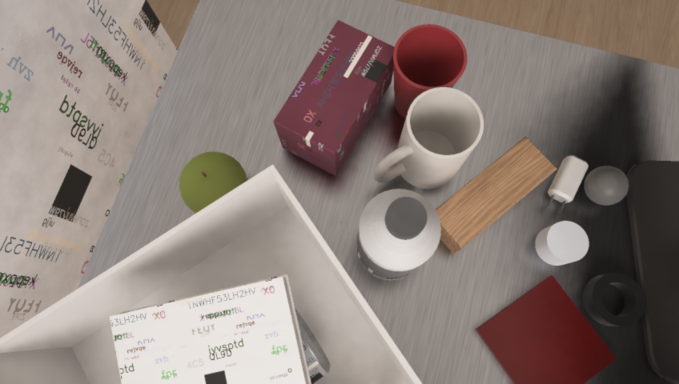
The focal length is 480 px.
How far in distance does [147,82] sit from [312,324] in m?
0.56

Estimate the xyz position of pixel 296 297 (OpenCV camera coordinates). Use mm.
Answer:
(-43, 105, 482)

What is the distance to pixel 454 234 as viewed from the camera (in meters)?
0.46

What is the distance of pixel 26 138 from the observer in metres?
0.59

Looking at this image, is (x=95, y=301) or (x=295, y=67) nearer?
(x=95, y=301)

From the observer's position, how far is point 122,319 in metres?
0.35

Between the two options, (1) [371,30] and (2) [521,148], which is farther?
(1) [371,30]

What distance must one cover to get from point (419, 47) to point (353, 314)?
0.27 metres

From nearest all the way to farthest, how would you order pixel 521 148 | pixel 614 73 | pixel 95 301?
pixel 95 301
pixel 521 148
pixel 614 73

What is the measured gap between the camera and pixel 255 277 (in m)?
0.49

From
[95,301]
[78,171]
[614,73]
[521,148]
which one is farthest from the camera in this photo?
[78,171]

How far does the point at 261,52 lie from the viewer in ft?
1.83

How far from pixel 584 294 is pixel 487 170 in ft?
0.51

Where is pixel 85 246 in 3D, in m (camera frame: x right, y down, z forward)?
(-0.409, 0.087, 0.779)

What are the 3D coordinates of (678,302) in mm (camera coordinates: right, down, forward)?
(329, 108, 470)

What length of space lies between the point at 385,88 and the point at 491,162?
13.9 centimetres

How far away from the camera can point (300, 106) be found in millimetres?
460

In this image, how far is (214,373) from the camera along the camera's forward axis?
1.134ft

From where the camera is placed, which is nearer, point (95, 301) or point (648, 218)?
point (95, 301)

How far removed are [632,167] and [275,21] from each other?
1.396 feet

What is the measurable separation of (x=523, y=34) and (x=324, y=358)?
1.379 feet

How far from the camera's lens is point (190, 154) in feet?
1.73

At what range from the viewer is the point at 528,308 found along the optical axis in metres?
0.47
